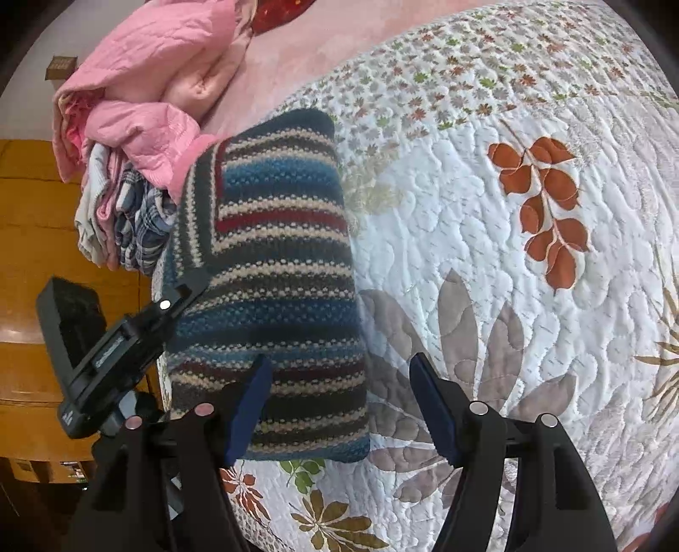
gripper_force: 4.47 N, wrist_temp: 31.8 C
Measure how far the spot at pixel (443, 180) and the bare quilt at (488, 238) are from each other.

About 52mm.

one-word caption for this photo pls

Laundry

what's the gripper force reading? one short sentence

The gripper force reads 4.47 N.

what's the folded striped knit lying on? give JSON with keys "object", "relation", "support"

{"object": "folded striped knit", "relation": "on", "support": "white leaf-print quilt"}

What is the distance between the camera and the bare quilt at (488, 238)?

About 140mm.

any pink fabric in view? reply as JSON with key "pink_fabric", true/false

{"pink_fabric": true}

